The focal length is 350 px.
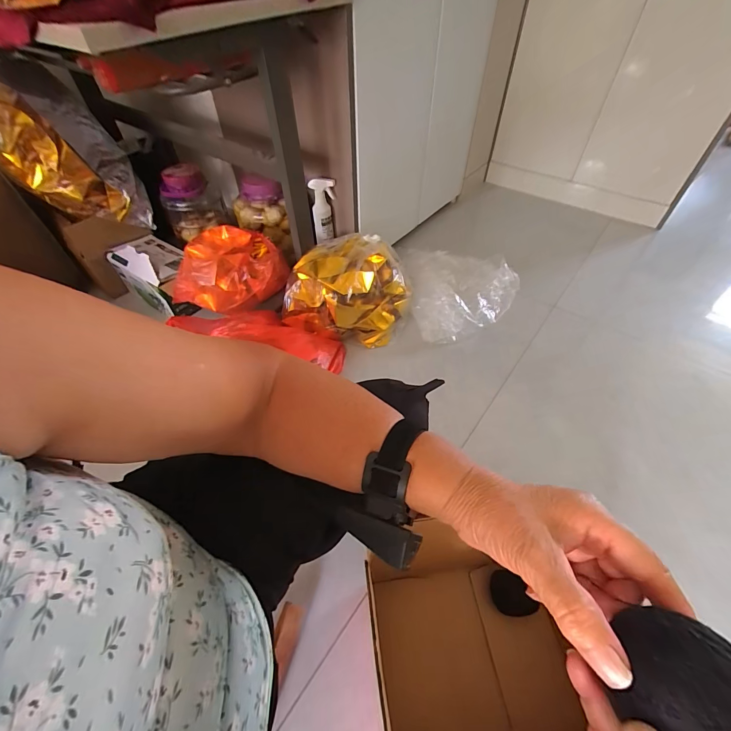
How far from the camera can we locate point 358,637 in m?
0.62

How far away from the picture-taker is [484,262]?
127.4 centimetres

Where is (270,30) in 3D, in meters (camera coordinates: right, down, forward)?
(-0.175, -0.620, 0.656)

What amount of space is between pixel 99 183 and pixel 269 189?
1.631ft

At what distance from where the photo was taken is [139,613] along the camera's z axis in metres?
0.19

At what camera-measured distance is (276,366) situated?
31.4 centimetres

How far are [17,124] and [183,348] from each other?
1030 millimetres

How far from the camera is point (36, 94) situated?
80.5 cm

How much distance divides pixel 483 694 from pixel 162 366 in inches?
27.12

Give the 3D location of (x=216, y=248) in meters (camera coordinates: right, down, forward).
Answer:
(-0.410, -0.323, 0.978)

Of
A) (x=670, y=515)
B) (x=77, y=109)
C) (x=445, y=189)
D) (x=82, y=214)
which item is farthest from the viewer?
(x=445, y=189)

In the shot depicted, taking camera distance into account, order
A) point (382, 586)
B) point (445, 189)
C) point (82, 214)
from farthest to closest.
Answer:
point (445, 189)
point (82, 214)
point (382, 586)

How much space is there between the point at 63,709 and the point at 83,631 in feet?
0.09

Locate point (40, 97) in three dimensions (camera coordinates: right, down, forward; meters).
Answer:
(-0.742, -0.611, 0.809)

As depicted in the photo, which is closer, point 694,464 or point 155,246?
point 694,464

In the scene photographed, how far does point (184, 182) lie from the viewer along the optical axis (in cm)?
104.1

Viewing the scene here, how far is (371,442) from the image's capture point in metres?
0.28

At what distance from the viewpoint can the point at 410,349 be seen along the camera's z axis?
3.549ft

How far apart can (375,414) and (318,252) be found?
0.81m

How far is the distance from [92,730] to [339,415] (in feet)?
0.66

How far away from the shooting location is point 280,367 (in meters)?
0.32

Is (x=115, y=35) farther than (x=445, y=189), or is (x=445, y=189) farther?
(x=445, y=189)

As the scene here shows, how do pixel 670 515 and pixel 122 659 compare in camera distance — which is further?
pixel 670 515
